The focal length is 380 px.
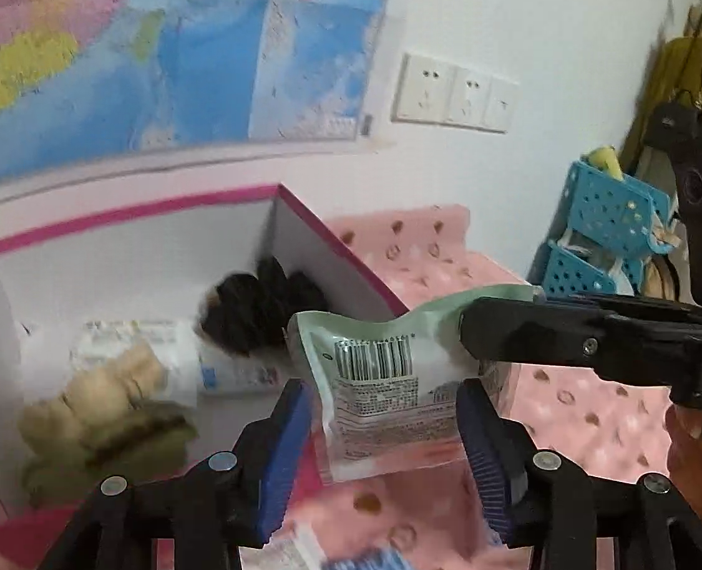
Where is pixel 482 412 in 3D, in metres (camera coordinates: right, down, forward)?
(0.035, 0.035, 0.096)

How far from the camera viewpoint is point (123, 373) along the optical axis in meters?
0.217

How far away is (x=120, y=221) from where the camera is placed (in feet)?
0.936

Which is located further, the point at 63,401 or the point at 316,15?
the point at 316,15

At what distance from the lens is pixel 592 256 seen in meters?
0.793

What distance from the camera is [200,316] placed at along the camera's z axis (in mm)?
347

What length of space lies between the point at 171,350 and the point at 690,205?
34.2cm

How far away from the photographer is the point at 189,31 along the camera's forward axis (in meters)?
0.250

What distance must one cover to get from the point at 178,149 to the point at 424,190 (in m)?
0.342

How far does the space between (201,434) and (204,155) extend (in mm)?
244

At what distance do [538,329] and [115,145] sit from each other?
1.113ft

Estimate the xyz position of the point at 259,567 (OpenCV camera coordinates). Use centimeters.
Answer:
(-5.9, 16.6, 17.9)

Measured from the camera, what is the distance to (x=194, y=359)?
280 mm

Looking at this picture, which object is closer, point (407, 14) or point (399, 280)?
point (407, 14)

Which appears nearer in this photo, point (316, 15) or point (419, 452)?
point (419, 452)

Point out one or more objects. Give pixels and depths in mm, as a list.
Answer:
- pale green plastic packet [383, 381]: 119 mm
- tan plush toy [95, 412]: 197 mm
- pink box [320, 224]: 316 mm
- pink patterned bedspread [570, 400]: 339 mm

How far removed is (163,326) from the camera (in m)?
0.289

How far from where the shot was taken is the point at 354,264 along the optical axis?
0.289 metres
